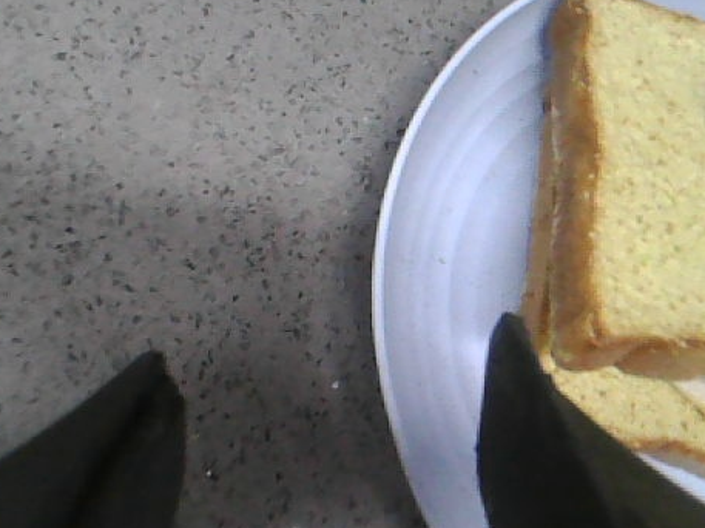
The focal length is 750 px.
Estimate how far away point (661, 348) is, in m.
0.17
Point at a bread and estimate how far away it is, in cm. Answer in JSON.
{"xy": [585, 331], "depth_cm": 17.2}
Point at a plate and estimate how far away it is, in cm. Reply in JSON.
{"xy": [451, 241], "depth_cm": 23.1}
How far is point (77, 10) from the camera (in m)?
0.23
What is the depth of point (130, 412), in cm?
9.7
